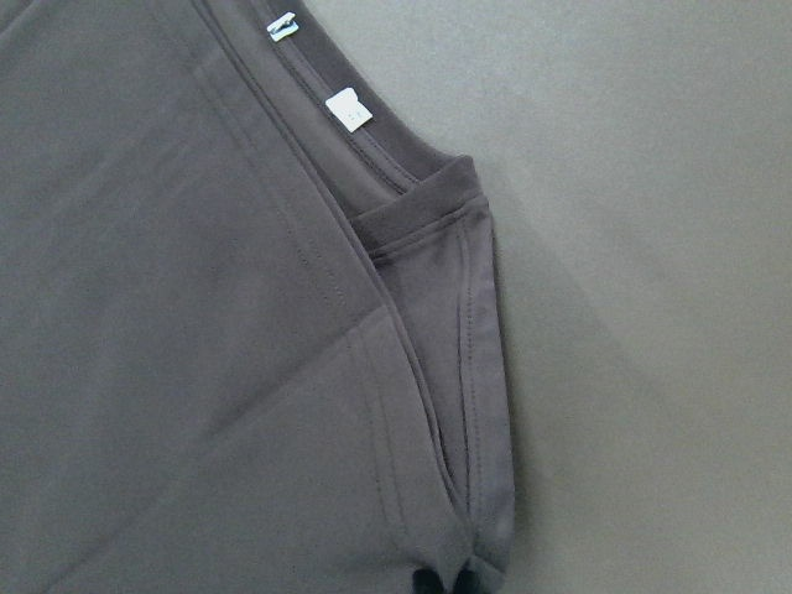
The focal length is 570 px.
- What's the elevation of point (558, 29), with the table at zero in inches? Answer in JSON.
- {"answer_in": 0.0}
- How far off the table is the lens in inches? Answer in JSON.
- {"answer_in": 9.2}
